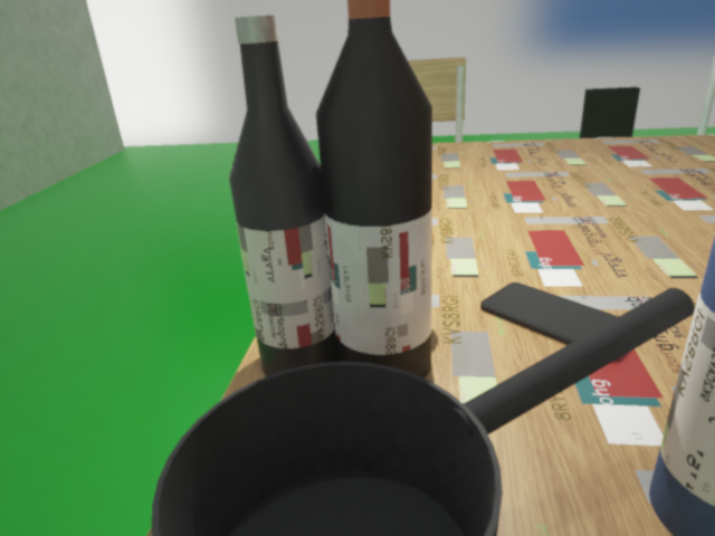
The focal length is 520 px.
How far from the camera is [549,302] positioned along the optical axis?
55.8 cm

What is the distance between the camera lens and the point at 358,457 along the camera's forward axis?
0.367 m

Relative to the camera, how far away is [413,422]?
0.334 meters

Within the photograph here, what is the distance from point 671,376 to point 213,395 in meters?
1.370

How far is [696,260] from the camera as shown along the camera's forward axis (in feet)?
2.104

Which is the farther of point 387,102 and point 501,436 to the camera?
point 501,436

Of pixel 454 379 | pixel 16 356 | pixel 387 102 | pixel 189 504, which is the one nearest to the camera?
pixel 189 504

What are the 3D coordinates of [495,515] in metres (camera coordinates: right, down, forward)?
(0.061, 0.109, 0.229)

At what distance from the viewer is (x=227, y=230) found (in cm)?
285.0

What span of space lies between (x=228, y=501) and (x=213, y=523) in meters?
0.015

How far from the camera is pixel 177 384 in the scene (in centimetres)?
164.4

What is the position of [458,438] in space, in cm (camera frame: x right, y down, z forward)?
(5.9, 9.9, 30.3)

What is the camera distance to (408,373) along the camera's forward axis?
1.060 ft

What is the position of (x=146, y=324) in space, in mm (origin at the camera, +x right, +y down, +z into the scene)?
(-808, 216, 1993)

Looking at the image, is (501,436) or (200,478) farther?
(501,436)

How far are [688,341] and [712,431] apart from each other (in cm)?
4.8

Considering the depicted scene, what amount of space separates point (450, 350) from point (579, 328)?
0.128 meters

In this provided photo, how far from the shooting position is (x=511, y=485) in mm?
358

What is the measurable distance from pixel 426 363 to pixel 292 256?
155 mm

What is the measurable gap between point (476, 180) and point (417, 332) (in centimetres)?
62.7

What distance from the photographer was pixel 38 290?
231.5 centimetres

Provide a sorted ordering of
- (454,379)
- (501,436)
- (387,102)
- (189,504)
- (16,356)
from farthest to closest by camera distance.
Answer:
1. (16,356)
2. (454,379)
3. (501,436)
4. (387,102)
5. (189,504)

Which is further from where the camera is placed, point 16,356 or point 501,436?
point 16,356
